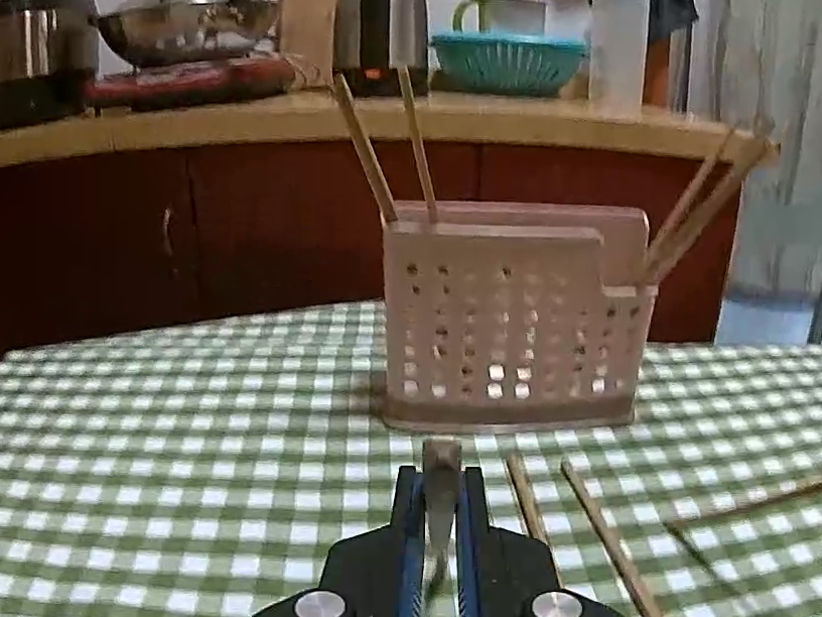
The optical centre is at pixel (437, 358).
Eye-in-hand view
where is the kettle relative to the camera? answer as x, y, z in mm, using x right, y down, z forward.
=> (-81, -434, 787)
